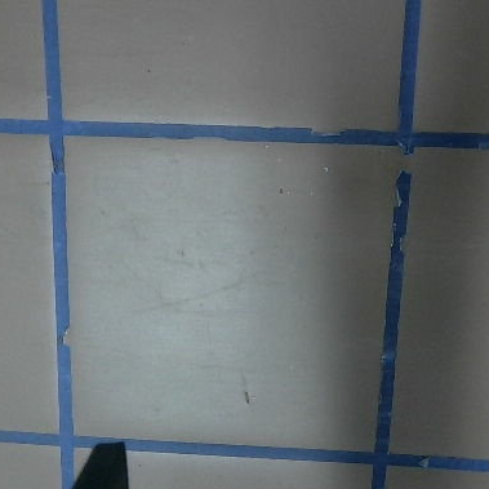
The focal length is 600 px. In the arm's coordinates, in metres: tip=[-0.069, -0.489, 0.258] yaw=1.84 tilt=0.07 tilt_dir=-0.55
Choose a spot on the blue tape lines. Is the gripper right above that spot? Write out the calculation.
Blue tape lines: pixel (229, 132)
Spot straight below the gripper: (297, 261)
Offset right in the image ≈ -0.046 m
Offset up in the image ≈ 0.090 m
Image right, in the arm's axes = (cos(yaw), sin(yaw)) = (cos(1.84), sin(1.84)) = (-0.266, 0.964)
Image up, in the arm's axes = (-sin(yaw), cos(yaw)) = (-0.964, -0.266)
Move = offset right × image right + offset up × image up = -0.046 × (-0.266, 0.964) + 0.090 × (-0.964, -0.266) = (-0.075, -0.068) m
Target = tip + move = (-0.069, -0.489) + (-0.075, -0.068) = (-0.144, -0.557) m
Length of the move = √((-0.075)² + (-0.068)²) = 0.101 m
Lined up (within 0.02 m)? 0.101 ≥ 0.02, so no
